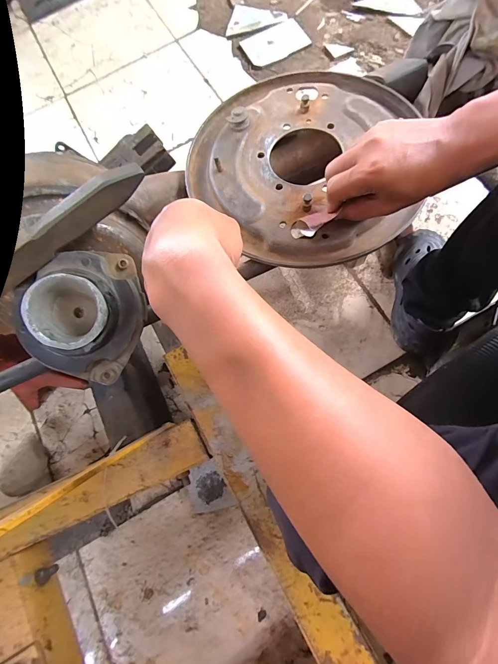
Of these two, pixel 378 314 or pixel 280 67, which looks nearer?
pixel 378 314

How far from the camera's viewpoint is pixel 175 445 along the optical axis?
19.36 inches

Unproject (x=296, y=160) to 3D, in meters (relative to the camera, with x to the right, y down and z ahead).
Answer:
(0.067, -0.242, 0.431)

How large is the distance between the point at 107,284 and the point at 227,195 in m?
0.18

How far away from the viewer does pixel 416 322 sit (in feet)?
1.95

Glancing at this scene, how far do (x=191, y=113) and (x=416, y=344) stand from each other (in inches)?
33.99

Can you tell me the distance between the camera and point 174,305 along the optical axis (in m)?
0.17

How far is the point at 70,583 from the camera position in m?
0.57

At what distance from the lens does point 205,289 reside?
0.517 feet

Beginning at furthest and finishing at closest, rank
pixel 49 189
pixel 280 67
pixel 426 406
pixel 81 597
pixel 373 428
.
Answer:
pixel 280 67 → pixel 81 597 → pixel 426 406 → pixel 49 189 → pixel 373 428

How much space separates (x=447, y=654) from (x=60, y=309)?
0.37 metres

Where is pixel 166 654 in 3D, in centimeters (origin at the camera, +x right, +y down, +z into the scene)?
(-14.4, 56.0, 53.2)

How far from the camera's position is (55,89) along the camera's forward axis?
91.9 centimetres

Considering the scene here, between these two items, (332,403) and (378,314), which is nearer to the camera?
(332,403)

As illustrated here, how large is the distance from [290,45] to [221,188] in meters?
0.88

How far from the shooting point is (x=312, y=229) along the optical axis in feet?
1.08

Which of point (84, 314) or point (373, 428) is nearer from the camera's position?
point (373, 428)

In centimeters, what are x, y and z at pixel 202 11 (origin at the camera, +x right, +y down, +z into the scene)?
(-14.5, -101.3, 96.8)

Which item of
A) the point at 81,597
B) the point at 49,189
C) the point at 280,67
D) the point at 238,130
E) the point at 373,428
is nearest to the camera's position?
the point at 373,428

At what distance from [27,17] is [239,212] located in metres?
1.26

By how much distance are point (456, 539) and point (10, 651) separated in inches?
23.57

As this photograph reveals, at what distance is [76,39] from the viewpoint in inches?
37.95

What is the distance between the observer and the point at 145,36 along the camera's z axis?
941 millimetres
